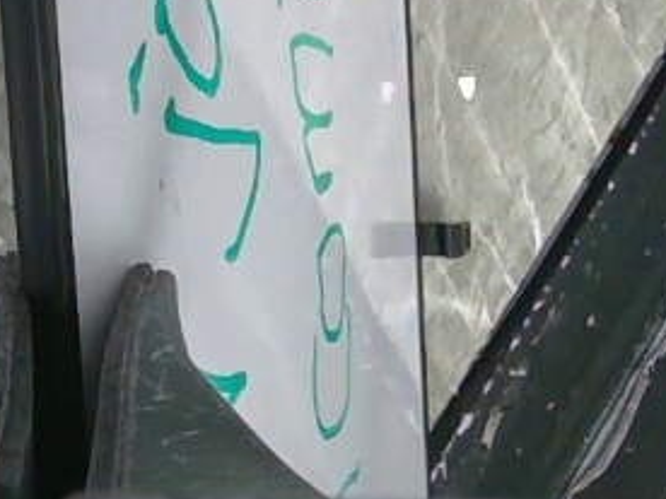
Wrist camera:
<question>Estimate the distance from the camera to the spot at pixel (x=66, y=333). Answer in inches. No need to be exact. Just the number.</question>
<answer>5</answer>
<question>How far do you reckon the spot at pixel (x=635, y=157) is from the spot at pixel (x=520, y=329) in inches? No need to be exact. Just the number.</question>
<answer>4</answer>
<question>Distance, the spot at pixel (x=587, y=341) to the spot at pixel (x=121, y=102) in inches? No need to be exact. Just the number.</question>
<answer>15</answer>
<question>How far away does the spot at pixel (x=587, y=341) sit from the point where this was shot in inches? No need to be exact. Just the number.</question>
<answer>19</answer>
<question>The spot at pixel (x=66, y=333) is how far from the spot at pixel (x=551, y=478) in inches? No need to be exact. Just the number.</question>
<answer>15</answer>
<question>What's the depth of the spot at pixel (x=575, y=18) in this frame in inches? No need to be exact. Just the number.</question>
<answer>18</answer>
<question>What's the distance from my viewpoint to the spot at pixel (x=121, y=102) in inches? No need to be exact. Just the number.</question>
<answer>5</answer>
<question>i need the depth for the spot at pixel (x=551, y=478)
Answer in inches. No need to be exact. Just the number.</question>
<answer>19</answer>
